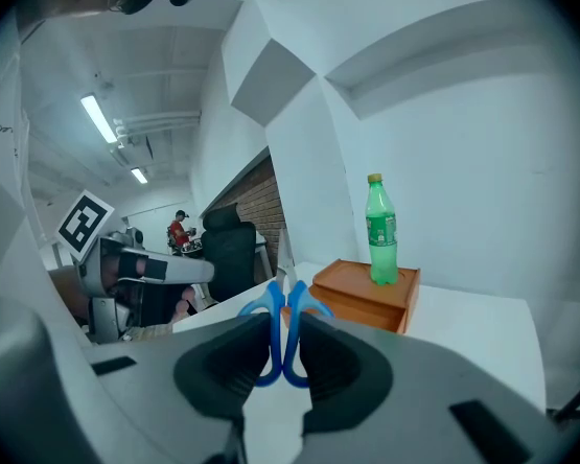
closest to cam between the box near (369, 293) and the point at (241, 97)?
the box near (369, 293)

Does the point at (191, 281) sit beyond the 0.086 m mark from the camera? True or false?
true

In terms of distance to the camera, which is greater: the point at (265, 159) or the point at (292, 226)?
the point at (265, 159)

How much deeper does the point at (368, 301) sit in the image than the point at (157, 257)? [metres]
0.165 m

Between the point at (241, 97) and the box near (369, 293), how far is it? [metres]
0.887 m

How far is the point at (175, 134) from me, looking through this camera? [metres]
2.503 m

